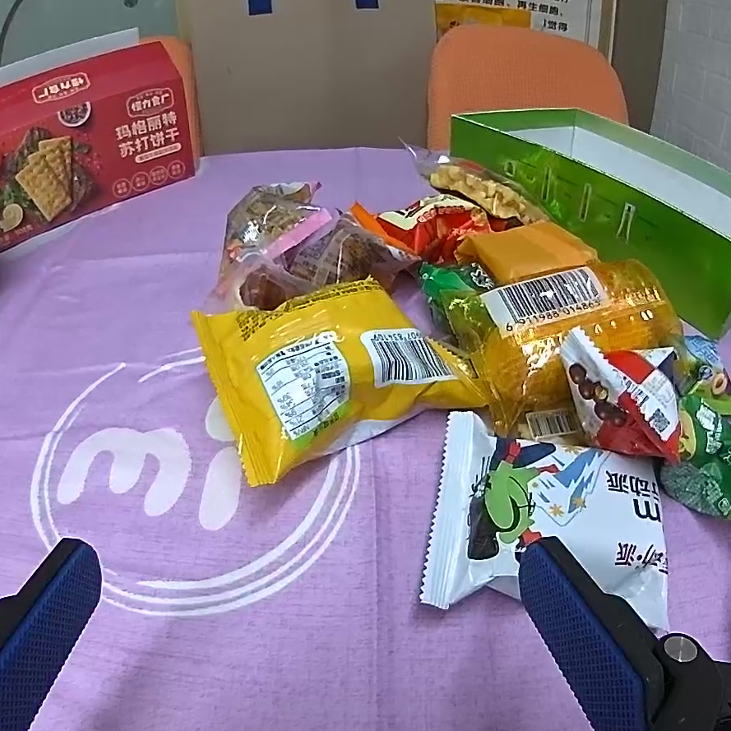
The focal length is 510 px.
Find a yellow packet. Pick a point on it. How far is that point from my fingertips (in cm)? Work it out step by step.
Where the fingertips would meet: pixel (309, 526), depth ≈ 13.1 cm
Yellow packet: pixel (310, 377), depth ≈ 18.5 cm
Forward = object depth - fingertip depth = 18.5 - 13.1 = 5.4 cm
Right of the fingertips ≈ 0.0 cm
Down from the fingertips ≈ -4.1 cm
Straight-line distance = sqrt(forward^2 + right^2 + down^2) = sqrt(5.4^2 + 0.0^2 + (-4.1)^2) = 6.8 cm
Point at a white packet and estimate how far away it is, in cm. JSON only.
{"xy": [589, 499], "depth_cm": 14.9}
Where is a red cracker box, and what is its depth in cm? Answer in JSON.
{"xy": [59, 135], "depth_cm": 36.6}
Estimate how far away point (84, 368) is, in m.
0.261
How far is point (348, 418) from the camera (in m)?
0.199
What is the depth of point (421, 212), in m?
0.275
